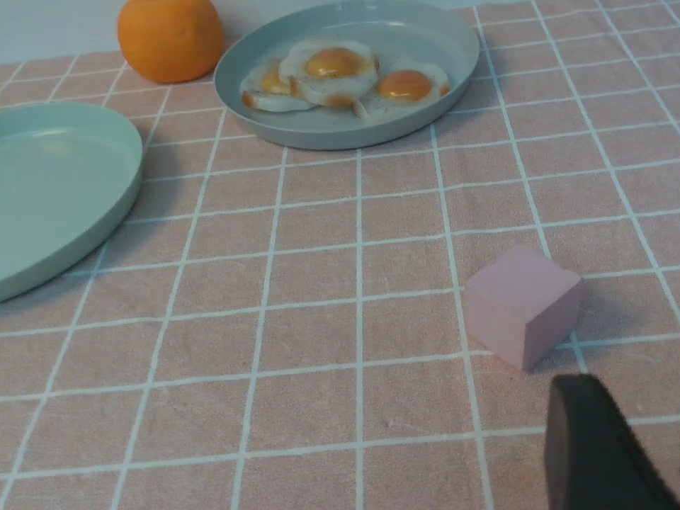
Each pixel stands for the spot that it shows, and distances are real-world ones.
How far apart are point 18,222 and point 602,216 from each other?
1.099 ft

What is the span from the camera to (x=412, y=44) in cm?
48.7

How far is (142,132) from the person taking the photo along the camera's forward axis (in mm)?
460

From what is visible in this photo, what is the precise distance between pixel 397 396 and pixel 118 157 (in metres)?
0.26

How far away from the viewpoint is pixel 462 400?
0.852 feet

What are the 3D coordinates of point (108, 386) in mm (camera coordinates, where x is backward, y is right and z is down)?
(-299, -104, 60)

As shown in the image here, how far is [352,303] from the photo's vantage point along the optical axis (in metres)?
0.31

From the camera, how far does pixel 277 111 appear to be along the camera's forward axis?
17.31 inches

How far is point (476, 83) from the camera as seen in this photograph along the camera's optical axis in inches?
17.47

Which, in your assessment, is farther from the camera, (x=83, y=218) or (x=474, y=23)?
(x=474, y=23)

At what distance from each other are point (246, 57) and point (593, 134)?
10.22 inches

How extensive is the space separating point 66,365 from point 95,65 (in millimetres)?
323

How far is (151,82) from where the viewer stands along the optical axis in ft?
1.68

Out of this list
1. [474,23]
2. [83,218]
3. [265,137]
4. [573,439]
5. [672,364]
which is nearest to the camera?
[573,439]

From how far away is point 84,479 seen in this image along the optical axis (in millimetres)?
265

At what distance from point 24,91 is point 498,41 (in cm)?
37.3

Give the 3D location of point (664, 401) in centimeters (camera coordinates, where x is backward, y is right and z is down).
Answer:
(-24.4, 12.7, 5.8)

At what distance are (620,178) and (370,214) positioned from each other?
0.460 feet

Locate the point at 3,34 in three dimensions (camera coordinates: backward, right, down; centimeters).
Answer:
(-56.1, -27.9, -18.3)

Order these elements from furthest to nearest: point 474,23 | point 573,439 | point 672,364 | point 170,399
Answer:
point 474,23 → point 170,399 → point 672,364 → point 573,439

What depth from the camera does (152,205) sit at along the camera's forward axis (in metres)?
0.40

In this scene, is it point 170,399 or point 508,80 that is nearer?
point 170,399

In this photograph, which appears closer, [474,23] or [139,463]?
[139,463]
